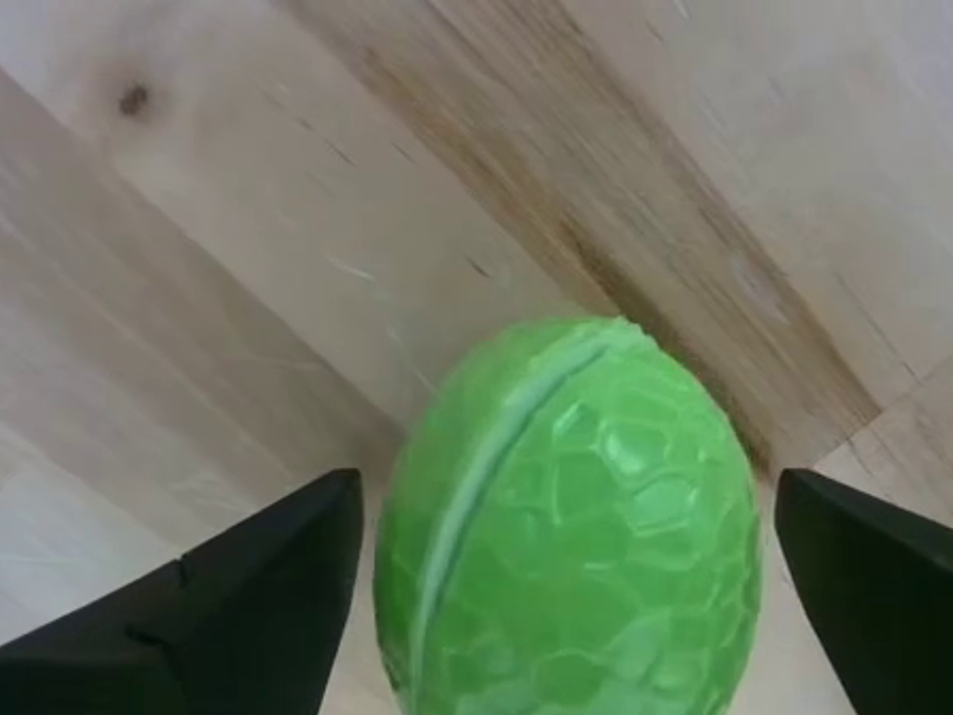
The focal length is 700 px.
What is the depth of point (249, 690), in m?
0.070
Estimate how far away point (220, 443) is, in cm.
10.9
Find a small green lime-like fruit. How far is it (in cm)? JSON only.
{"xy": [566, 545], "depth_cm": 8.1}
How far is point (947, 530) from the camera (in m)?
0.083
